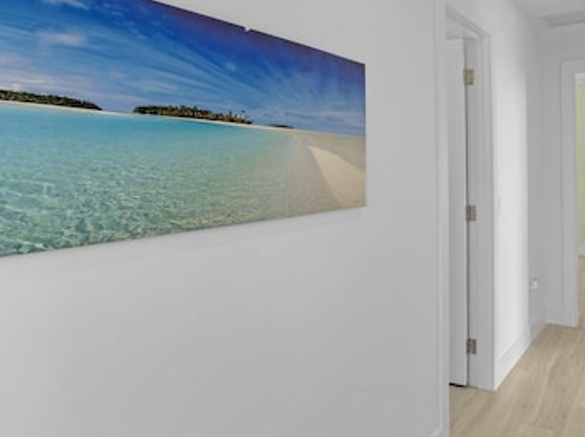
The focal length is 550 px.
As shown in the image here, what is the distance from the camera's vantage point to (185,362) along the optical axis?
1.33 m

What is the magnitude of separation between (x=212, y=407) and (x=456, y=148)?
2.51 metres

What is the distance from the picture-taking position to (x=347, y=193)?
6.15 feet

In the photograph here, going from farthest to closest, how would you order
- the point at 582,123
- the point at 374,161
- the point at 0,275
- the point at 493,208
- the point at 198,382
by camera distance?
the point at 582,123
the point at 493,208
the point at 374,161
the point at 198,382
the point at 0,275

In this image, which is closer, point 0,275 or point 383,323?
point 0,275

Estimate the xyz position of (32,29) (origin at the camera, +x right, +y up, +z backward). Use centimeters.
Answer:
(-47, 34, -94)

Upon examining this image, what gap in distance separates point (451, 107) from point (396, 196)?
4.59ft

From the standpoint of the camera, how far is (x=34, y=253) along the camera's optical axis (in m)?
0.99

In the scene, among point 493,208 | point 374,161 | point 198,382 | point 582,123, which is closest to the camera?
point 198,382

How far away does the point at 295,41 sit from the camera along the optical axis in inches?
64.1

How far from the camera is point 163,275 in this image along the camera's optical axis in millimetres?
1261

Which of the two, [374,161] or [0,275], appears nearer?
[0,275]

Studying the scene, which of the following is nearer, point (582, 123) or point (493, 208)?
point (493, 208)

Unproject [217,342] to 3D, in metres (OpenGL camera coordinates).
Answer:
(-0.19, -0.31, -1.42)

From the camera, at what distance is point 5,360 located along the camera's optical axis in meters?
0.97

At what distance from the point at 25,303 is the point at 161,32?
624 millimetres

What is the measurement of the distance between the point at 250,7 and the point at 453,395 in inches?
110

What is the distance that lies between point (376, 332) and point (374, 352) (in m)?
0.07

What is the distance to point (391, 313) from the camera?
2.25 metres

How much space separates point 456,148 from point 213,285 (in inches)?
96.0

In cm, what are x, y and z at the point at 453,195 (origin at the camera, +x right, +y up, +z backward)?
(99, 15, -347)

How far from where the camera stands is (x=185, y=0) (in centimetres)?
126

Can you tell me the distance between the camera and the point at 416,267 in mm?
2469
